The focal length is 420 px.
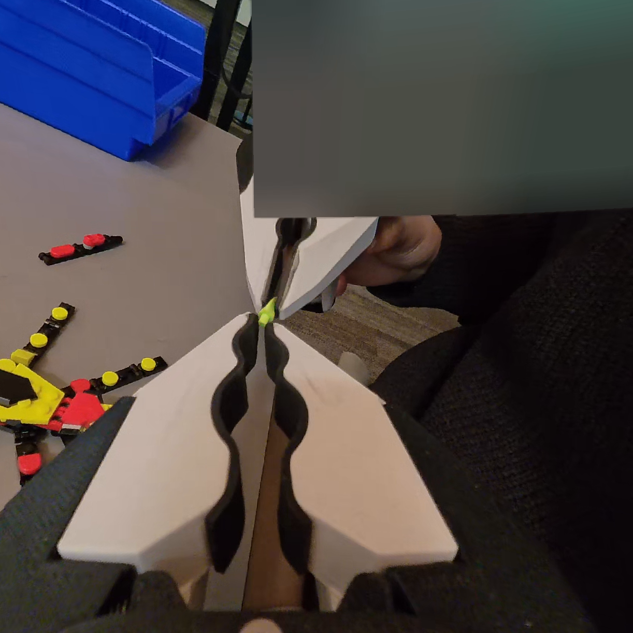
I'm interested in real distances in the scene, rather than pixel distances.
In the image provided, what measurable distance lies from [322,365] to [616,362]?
13.3 centimetres

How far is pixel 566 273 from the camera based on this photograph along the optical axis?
0.751ft

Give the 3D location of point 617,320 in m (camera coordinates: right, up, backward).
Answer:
(0.118, -0.004, -0.185)

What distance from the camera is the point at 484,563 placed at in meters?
0.063

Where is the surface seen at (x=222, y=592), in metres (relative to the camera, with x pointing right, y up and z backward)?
(-0.041, -0.119, -0.162)

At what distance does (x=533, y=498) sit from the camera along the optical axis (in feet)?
0.601

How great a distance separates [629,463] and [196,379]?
151mm

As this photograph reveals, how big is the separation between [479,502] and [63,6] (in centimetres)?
43.2

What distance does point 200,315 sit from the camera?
291 mm

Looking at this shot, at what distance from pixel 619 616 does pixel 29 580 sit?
16.9 cm

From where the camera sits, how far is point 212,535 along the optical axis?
6.4cm

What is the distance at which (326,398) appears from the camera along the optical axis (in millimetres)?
96

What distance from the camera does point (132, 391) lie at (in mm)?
215

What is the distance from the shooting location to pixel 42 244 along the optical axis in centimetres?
26.5

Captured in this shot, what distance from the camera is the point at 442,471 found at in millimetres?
79

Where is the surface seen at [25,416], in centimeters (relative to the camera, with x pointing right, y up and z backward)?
(-12.3, -4.3, -15.8)
